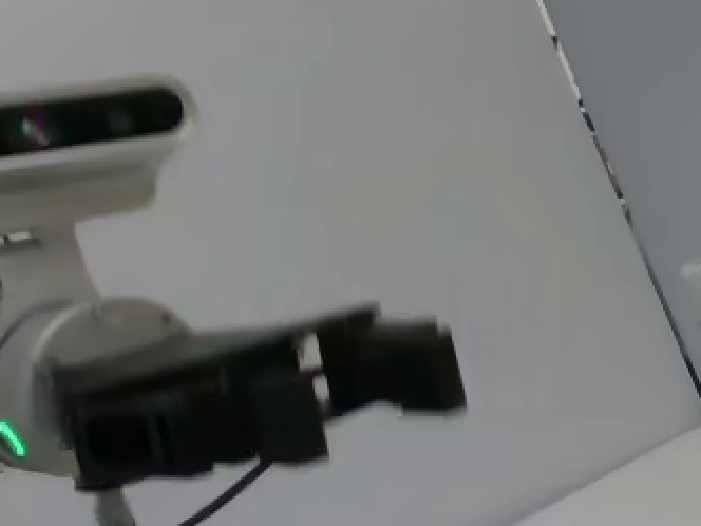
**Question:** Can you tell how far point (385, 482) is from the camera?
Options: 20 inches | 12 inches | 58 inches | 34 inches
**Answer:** 34 inches

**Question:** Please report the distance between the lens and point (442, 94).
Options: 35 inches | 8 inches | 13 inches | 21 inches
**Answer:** 35 inches

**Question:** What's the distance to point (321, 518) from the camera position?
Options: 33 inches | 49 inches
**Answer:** 33 inches

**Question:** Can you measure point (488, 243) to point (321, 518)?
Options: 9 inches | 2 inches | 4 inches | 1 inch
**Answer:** 9 inches

